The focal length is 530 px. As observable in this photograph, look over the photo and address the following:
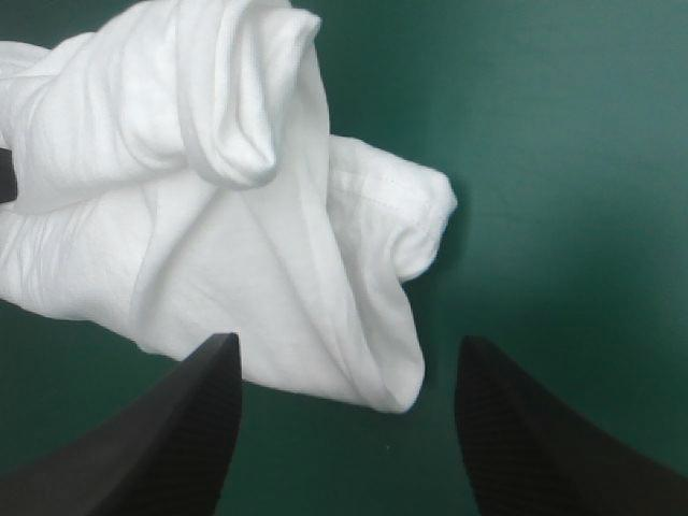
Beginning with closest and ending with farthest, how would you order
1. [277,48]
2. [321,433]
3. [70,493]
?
1. [70,493]
2. [277,48]
3. [321,433]

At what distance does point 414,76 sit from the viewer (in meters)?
0.18

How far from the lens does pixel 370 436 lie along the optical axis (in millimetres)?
186

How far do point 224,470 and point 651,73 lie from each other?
150 millimetres

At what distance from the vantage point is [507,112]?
167mm

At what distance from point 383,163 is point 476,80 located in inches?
1.67

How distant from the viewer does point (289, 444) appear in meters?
0.20

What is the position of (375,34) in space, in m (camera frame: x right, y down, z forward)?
(0.011, -0.070, 0.187)

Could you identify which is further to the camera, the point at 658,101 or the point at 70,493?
the point at 658,101

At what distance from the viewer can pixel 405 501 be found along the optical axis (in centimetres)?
18.0

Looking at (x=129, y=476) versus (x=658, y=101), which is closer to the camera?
(x=129, y=476)

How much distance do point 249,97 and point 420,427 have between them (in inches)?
4.69

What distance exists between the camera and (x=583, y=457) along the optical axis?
7.4 centimetres

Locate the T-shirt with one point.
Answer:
(216, 215)

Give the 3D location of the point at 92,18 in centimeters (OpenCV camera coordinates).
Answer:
(-11.6, -9.9, 24.9)

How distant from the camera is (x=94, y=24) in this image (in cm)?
24.9

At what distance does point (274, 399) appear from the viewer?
0.672 feet
